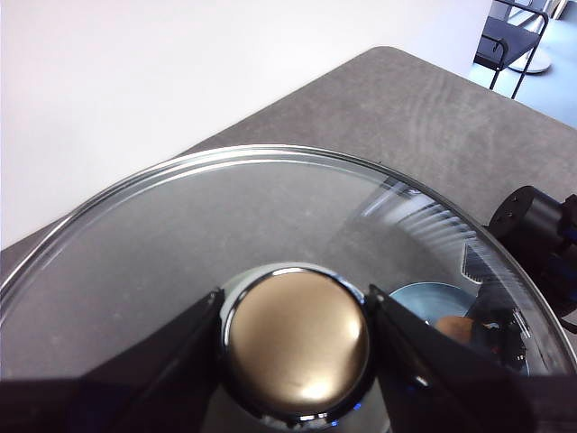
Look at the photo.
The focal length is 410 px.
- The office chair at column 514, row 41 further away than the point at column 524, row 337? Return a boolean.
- true
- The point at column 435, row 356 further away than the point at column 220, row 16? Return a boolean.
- false
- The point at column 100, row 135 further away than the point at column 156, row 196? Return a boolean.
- true
